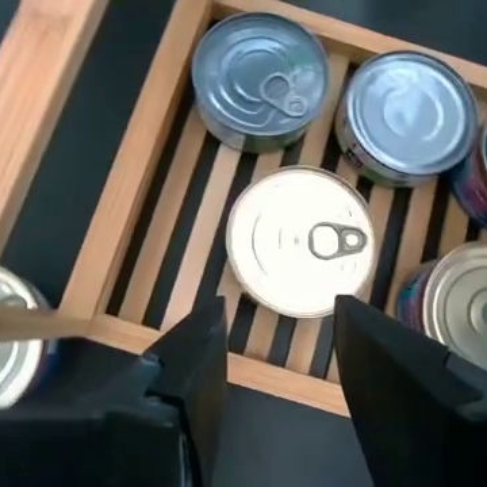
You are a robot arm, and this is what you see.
What forward distance along the gripper's pointing direction separates the fingertips from the cream-lidded tin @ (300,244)? (in cm) No need to be exact. Answer: Roughly 13 cm.
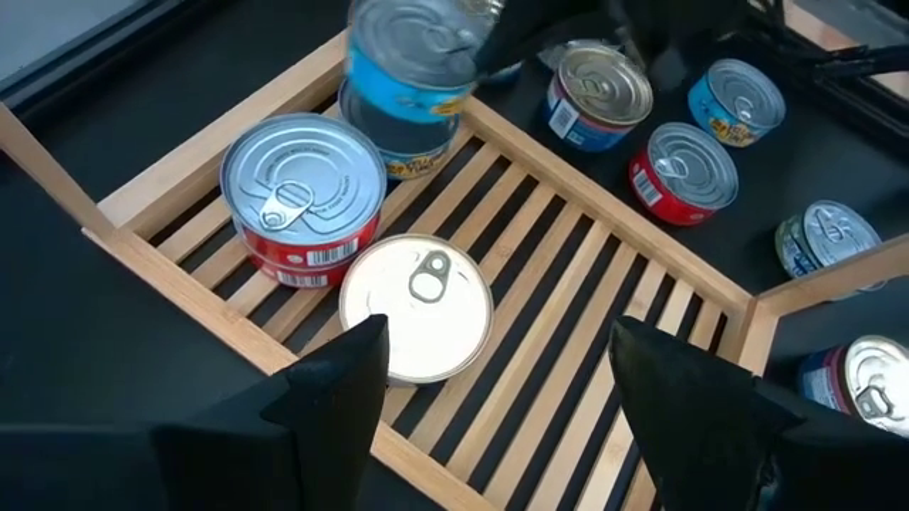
What forward distance along the gripper's pointing direction separates the fingertips from the red-labelled tin @ (303,192)? (in cm) No need to be exact. Answer: Roughly 15 cm.
